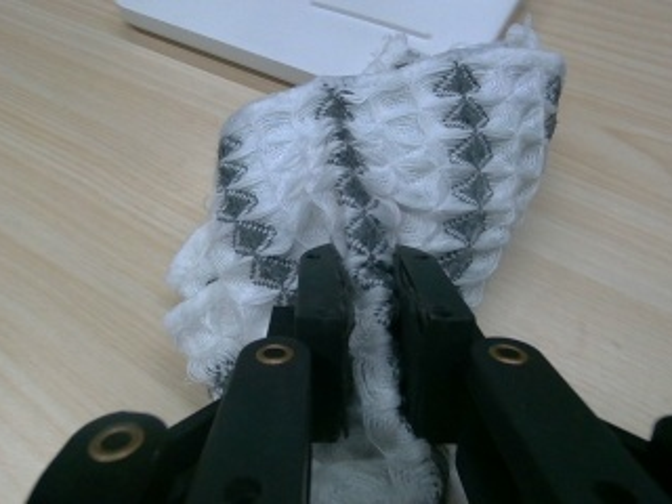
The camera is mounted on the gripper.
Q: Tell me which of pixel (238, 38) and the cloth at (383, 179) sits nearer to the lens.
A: cloth at (383, 179)
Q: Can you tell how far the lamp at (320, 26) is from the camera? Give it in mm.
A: 191
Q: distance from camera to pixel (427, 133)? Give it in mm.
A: 108
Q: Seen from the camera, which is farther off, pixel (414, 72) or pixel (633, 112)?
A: pixel (633, 112)
